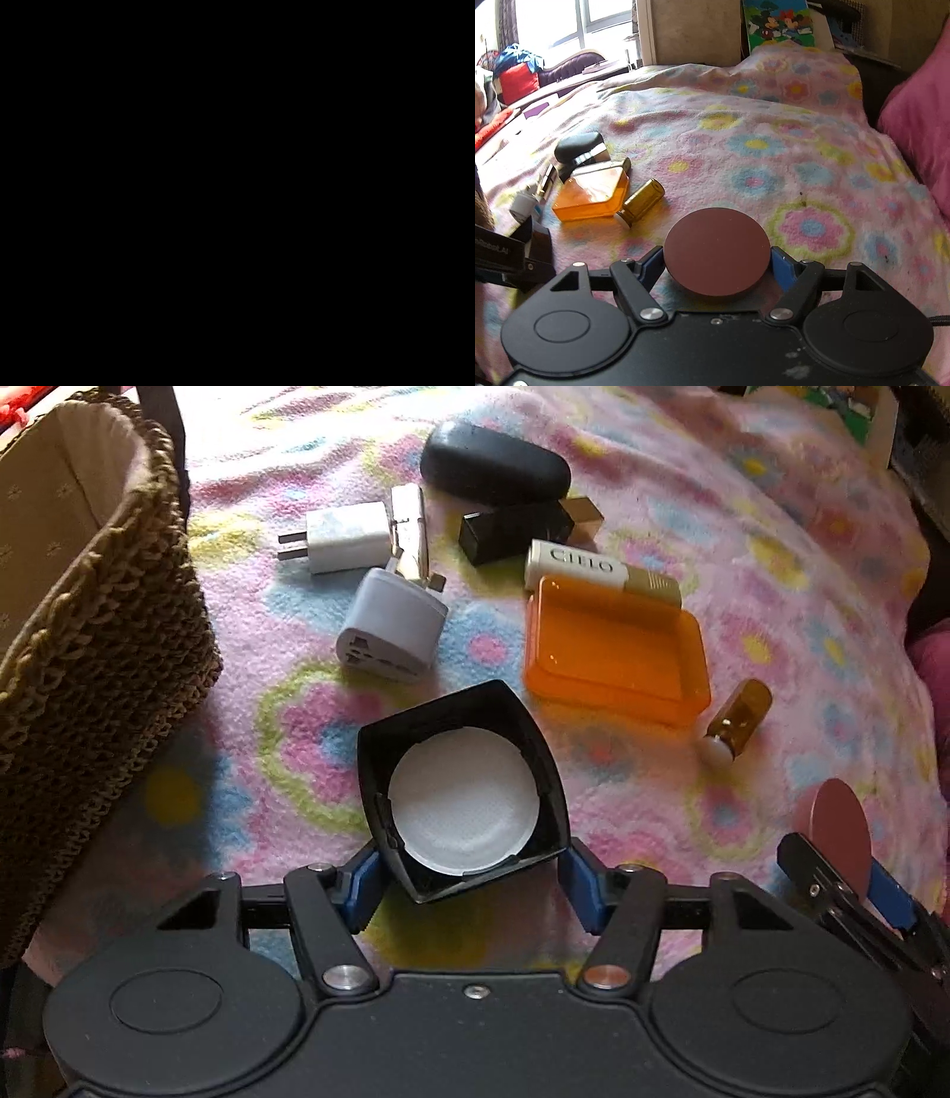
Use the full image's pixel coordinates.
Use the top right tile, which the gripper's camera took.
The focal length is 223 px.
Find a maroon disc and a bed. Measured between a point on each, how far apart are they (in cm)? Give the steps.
Maroon disc: pixel (717, 251), depth: about 12.6 cm
Bed: pixel (772, 148), depth: about 26.2 cm
Offset across the image: about 11.2 cm
Depth offset = 26.2 - 12.6 = 13.6 cm
Total distance = sqrt(offset across the image^2 + depth offset^2) = sqrt(11.2^2 + 13.6^2) = 17.6 cm
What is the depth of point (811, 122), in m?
0.328
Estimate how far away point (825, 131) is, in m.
0.313
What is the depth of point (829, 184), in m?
0.220
